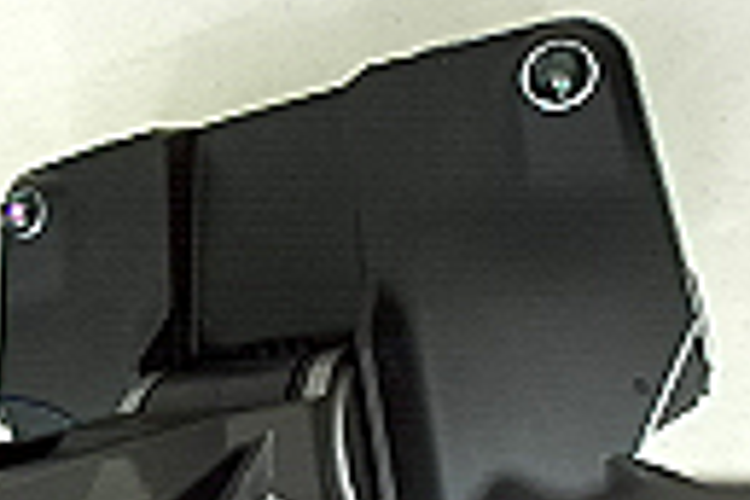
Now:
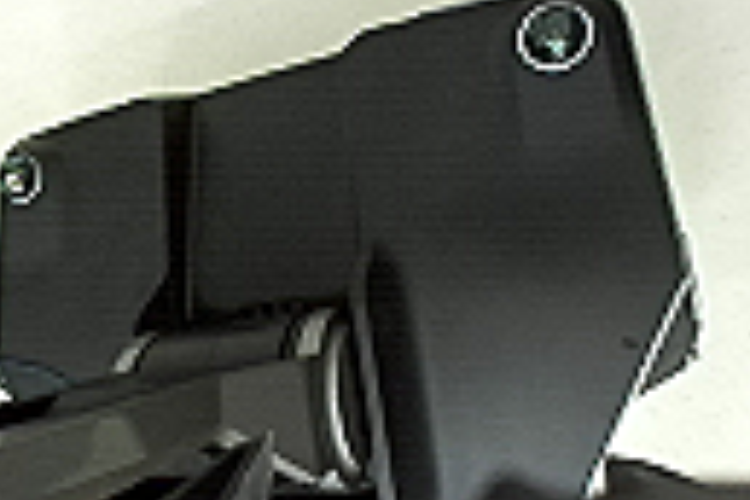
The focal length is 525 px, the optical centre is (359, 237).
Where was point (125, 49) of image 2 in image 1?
[128, 76]
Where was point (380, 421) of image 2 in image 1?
[386, 460]
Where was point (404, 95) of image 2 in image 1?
[408, 133]
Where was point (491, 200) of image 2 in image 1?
[497, 239]
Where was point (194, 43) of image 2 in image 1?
[198, 70]
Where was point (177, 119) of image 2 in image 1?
[181, 153]
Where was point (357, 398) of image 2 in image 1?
[363, 437]
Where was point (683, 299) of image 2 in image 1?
[694, 341]
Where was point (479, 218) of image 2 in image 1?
[485, 256]
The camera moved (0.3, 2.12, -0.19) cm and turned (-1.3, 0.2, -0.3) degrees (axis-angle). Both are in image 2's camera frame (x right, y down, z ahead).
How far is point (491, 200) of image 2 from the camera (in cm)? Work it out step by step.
Match in image 1: (497, 239)
Lens distortion: small
Corrected for the turn = (497, 239) rotated by (1.3, -0.2, 0.3) degrees = (495, 228)
Disparity in y = 228 - 200 = 28 px
Pixels from centre = 228 - 237 = -9 px
Depth = (focal length · move down - pixels from centre · move ahead) / disparity = (525 · 2.12 - (-9) · (-0.19)) / 28 = (1113 - 1.71) / 28 = 1111.29 / 28 = 39.7 cm
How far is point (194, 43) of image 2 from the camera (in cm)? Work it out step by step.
Match in image 1: (198, 70)
Lens distortion: small
Corrected for the turn = (198, 70) rotated by (1.3, -0.2, 0.3) degrees = (196, 56)
Disparity in y = 56 - 43 = 13 px
Pixels from centre = 56 - 237 = -181 px
Depth = (focal length · move down - pixels from centre · move ahead) / disparity = (525 · 2.12 - (-181) · (-0.19)) / 13 = (1113 - 34.39) / 13 = 1078.61 / 13 = 83.0 cm
